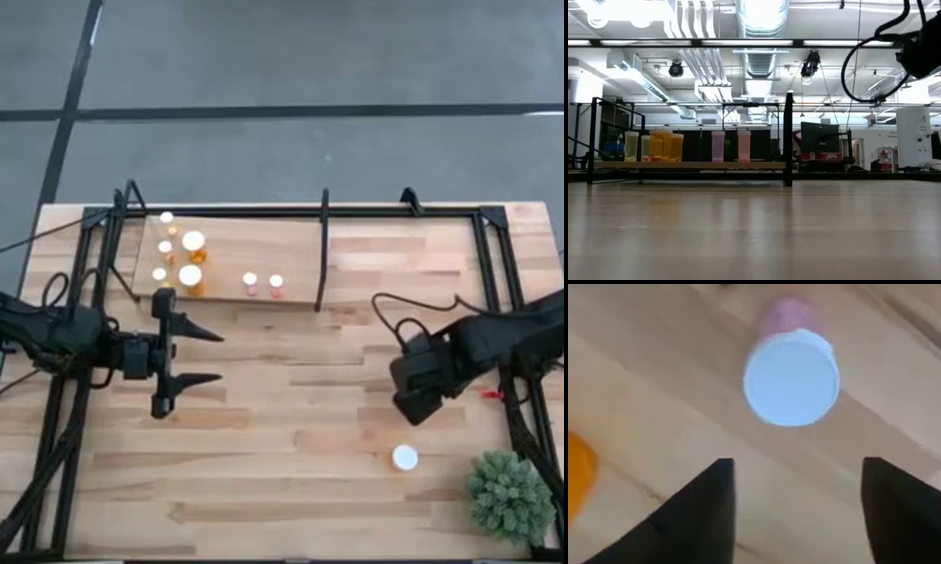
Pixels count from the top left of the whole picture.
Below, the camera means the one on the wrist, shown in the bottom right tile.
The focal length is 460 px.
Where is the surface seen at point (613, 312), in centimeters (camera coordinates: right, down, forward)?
(-5.8, -4.6, 19.0)

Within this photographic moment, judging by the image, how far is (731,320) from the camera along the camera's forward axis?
187 mm

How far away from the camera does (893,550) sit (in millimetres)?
92

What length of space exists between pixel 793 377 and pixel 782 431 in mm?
84

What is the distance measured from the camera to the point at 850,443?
0.675 ft

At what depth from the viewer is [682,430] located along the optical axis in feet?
0.694

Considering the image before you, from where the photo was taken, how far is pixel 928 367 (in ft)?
0.613

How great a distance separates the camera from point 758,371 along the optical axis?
0.409 feet

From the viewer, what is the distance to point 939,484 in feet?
0.690

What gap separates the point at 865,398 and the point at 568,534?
0.542 feet

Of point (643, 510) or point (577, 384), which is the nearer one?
point (577, 384)

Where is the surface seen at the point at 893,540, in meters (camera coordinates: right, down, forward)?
(0.027, 0.023, 0.092)

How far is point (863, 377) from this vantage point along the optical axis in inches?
7.55

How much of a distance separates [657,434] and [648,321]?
0.052m

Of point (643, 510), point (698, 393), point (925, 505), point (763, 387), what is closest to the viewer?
point (925, 505)

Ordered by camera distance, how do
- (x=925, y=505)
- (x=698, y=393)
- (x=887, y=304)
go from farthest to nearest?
(x=698, y=393) > (x=887, y=304) > (x=925, y=505)

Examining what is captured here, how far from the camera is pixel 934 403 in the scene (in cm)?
19.3

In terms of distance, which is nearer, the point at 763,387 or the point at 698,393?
the point at 763,387

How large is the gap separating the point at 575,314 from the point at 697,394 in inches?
2.35

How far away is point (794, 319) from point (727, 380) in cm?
3.9

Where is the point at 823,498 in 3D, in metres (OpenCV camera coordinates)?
(0.032, 0.035, 0.220)

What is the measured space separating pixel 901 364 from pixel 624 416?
0.401 feet
